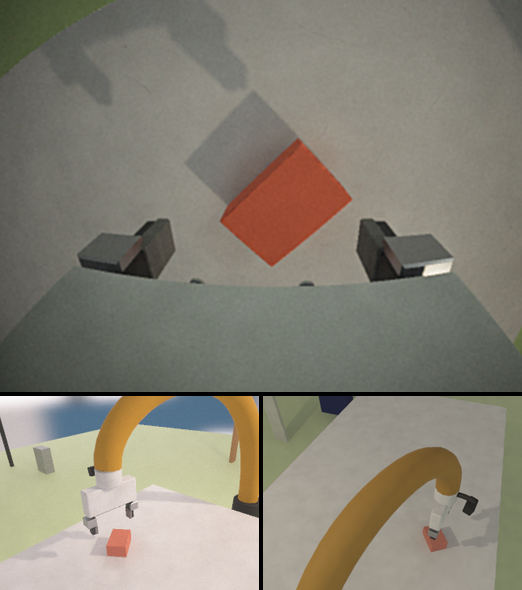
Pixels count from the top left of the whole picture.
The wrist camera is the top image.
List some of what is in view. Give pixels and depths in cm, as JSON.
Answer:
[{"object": "block", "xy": [285, 204], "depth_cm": 17.0}]

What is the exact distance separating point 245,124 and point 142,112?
0.283 feet

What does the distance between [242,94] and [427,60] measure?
149mm

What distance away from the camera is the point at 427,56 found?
0.156 m

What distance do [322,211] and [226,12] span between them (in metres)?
0.161

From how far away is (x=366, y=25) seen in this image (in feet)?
0.507

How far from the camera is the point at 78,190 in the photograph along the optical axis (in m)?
0.218

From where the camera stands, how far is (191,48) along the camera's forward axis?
0.561ft

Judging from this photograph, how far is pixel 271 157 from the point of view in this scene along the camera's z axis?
0.636 ft

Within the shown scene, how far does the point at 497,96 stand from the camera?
0.156m

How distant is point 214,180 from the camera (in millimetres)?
203

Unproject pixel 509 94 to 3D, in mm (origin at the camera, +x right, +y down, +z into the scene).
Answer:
(233, -94, 153)

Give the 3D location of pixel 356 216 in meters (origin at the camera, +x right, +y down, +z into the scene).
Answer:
(0.078, 0.018, 0.205)

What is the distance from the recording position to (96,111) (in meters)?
0.191

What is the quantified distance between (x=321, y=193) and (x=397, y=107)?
0.306ft
